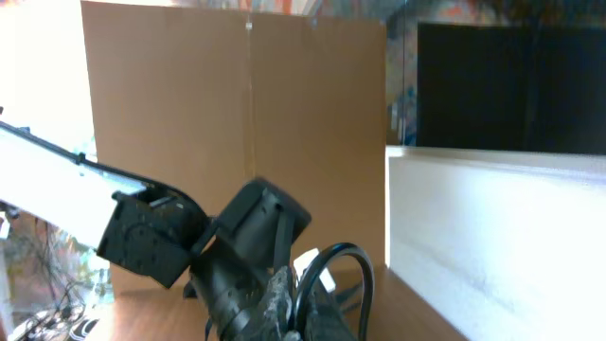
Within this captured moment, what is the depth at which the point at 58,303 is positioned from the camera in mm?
2021

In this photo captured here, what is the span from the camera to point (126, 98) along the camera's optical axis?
786 millimetres

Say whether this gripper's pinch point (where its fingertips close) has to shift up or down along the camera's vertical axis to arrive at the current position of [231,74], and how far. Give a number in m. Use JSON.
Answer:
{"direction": "up", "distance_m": 0.295}

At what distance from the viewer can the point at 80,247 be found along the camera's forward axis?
2.034 metres

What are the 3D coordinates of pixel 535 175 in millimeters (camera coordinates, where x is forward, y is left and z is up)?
(475, -367, -8)

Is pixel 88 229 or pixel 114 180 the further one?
pixel 114 180

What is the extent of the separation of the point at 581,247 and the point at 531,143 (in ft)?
2.362

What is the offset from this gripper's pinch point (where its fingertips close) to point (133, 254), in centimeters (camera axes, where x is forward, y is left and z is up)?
(15.8, 13.8, -3.5)

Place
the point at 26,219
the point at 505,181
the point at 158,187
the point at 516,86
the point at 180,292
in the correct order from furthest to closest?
1. the point at 26,219
2. the point at 516,86
3. the point at 180,292
4. the point at 505,181
5. the point at 158,187

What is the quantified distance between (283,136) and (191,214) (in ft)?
1.969

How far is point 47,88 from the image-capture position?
203.9cm

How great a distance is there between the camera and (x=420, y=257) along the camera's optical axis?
799mm

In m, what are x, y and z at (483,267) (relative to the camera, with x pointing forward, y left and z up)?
(0.588, -0.353, -0.187)

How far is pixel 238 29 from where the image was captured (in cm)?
82.5

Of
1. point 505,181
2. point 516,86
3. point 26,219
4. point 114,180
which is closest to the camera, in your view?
point 114,180

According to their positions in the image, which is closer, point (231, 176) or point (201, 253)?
point (201, 253)

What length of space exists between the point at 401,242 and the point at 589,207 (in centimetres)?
52.6

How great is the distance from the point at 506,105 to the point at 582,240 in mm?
687

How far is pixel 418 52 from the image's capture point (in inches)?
36.07

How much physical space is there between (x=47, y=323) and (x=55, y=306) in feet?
0.390

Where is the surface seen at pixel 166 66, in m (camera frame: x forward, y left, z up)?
(0.798, 0.350, 0.270)

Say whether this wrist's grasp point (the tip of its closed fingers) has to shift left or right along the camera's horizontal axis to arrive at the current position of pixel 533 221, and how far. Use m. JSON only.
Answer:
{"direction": "right", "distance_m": 0.367}

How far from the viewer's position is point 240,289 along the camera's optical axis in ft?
0.840

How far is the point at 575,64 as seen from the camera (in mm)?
980

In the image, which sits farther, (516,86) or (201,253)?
(516,86)

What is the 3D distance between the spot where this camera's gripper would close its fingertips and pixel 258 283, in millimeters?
179

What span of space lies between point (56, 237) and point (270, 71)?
2.022 meters
